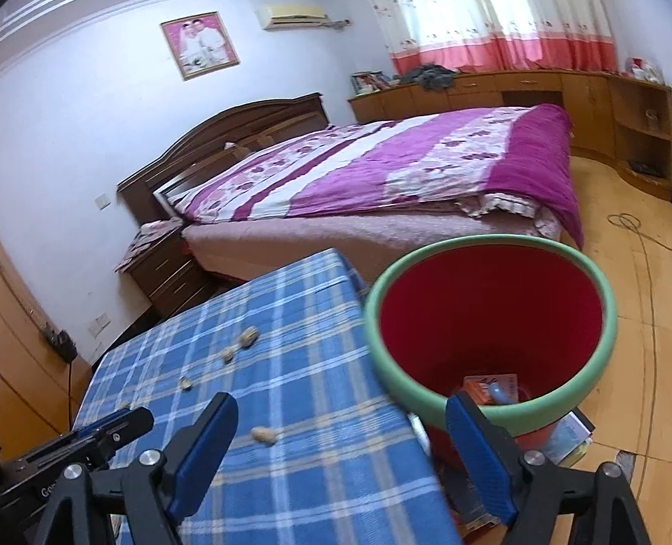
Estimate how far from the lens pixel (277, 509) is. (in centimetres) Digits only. 18.3
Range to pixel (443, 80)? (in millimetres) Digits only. 2357
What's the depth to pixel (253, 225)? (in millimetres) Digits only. 1234
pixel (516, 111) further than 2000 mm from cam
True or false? false
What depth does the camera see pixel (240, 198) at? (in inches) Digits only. 63.5
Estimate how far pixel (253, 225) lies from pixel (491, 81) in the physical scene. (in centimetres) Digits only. 248.9
